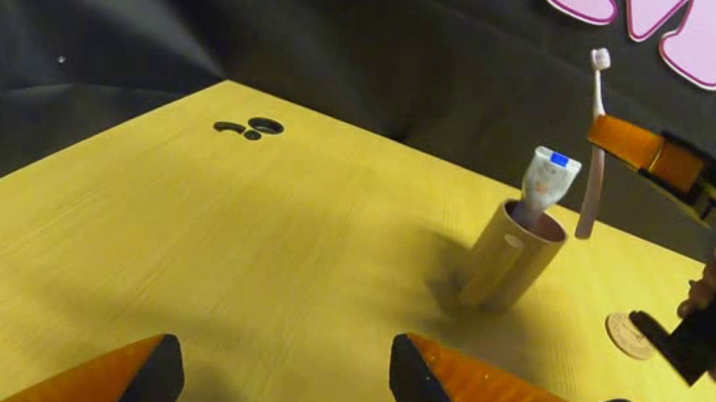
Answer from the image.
nearer of the round brown coaster at (626, 334) and the point at (21, 138) - The round brown coaster at (626, 334)
Distance (the yellow wooden desktop at (189, 241), the tan cup at (508, 271)) - 28 centimeters
the white toothpaste tube at (543, 182) z-depth - 37 centimeters
Euclidean distance the white toothpaste tube at (543, 182) to the round brown coaster at (626, 334) - 25 centimeters
depth at the point at (375, 59) - 59 centimeters
depth to the tan cup at (508, 271) - 36 centimeters
true distance the point at (362, 231) to the point at (375, 59) - 32 centimeters
further back: the point at (362, 231) or the yellow wooden desktop at (189, 241) - The point at (362, 231)
